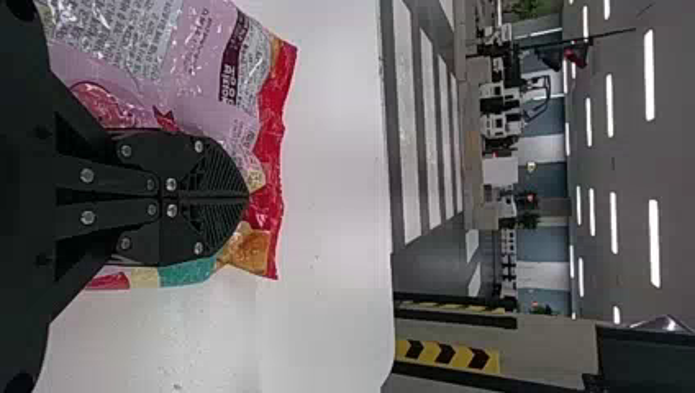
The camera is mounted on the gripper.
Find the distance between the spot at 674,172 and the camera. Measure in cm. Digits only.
436.8
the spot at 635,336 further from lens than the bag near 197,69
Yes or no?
Yes
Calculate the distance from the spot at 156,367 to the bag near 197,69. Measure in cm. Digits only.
17.9
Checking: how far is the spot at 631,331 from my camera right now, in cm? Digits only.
121.5
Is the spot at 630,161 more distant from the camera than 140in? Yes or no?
Yes
